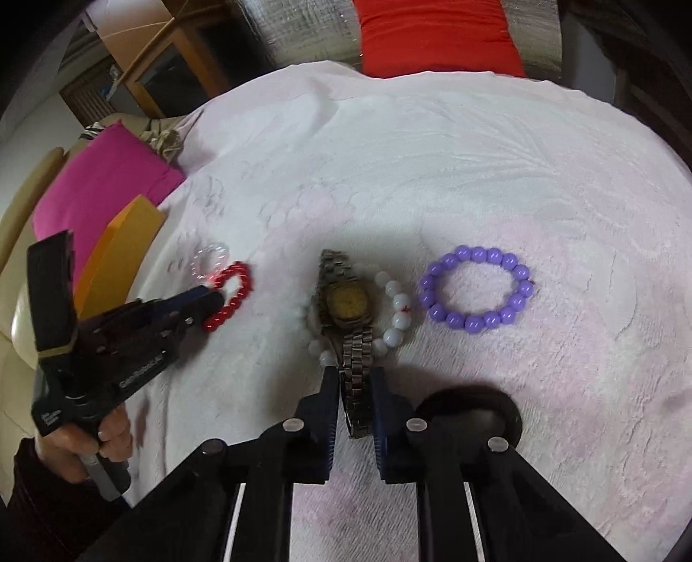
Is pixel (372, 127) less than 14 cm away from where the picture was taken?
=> No
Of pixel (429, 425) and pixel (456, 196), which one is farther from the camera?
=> Pixel (456, 196)
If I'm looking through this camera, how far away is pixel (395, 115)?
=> 25.6 cm
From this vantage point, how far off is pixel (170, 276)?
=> 24.6 cm
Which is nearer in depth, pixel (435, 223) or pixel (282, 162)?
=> Pixel (435, 223)
